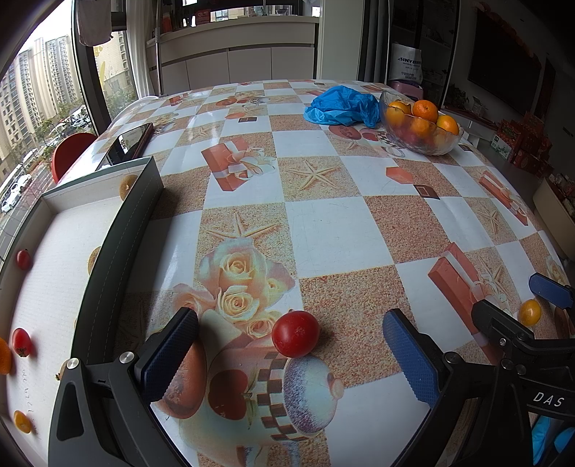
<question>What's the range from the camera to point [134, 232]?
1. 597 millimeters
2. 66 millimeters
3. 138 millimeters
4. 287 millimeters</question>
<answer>3.</answer>
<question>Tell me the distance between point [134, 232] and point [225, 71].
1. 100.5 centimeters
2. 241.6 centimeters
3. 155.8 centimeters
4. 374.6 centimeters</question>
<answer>3.</answer>
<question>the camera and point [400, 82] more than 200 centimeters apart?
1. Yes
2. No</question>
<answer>2.</answer>
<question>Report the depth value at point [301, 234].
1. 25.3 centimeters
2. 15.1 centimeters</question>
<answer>2.</answer>
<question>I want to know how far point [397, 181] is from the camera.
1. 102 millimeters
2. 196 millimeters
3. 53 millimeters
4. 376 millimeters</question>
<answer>2.</answer>
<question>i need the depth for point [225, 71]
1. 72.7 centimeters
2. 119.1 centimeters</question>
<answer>2.</answer>
